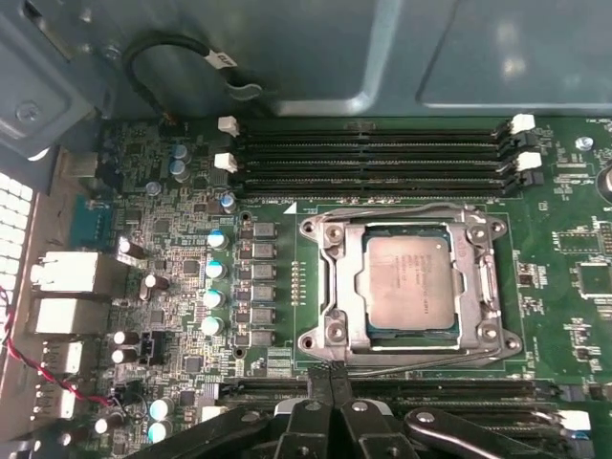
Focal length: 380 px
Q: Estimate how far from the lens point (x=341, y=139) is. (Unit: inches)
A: Maybe 7.8 inches.
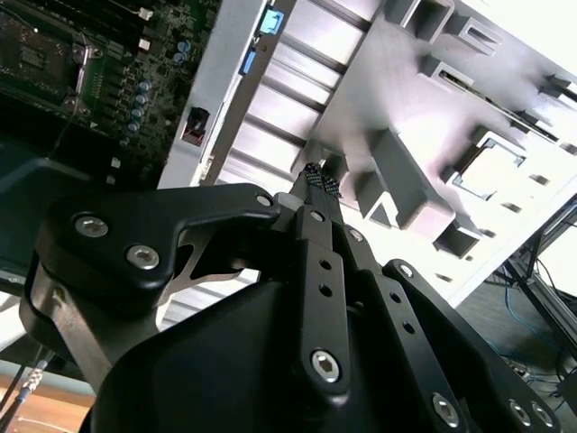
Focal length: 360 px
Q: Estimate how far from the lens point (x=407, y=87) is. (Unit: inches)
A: Maybe 12.8 inches.
